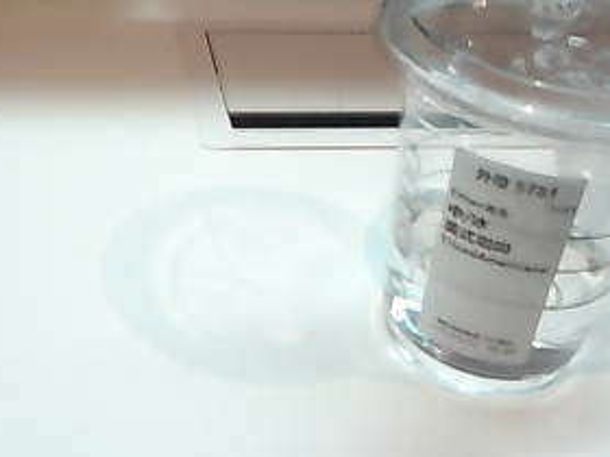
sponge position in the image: Sponge not found.
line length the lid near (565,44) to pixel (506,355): 9 centimeters.
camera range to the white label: 27 centimeters.
